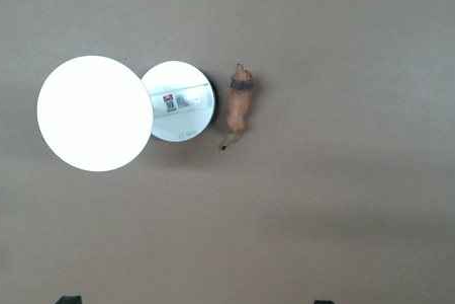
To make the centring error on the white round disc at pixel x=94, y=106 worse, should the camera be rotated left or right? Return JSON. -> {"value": "right"}
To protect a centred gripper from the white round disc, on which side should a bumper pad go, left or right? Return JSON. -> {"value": "left"}
